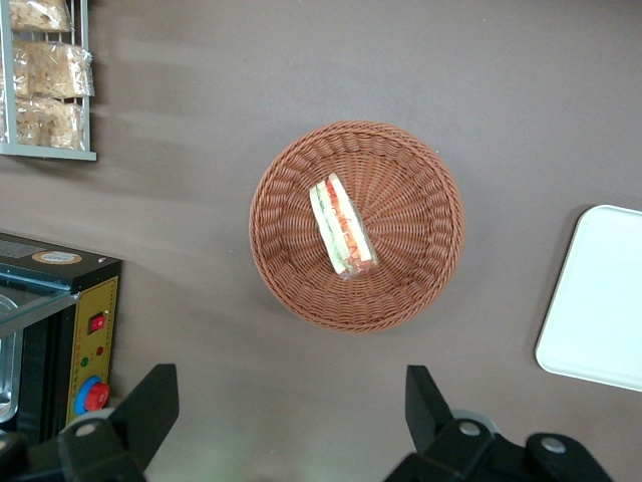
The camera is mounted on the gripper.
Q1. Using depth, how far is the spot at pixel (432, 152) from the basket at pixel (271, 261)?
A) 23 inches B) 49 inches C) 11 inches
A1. C

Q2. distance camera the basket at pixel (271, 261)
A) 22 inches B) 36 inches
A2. A

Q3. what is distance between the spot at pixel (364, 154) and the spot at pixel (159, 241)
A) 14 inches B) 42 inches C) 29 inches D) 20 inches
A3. A

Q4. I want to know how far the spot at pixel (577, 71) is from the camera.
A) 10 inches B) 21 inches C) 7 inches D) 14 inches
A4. B

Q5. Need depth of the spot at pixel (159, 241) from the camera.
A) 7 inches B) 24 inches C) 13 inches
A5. B

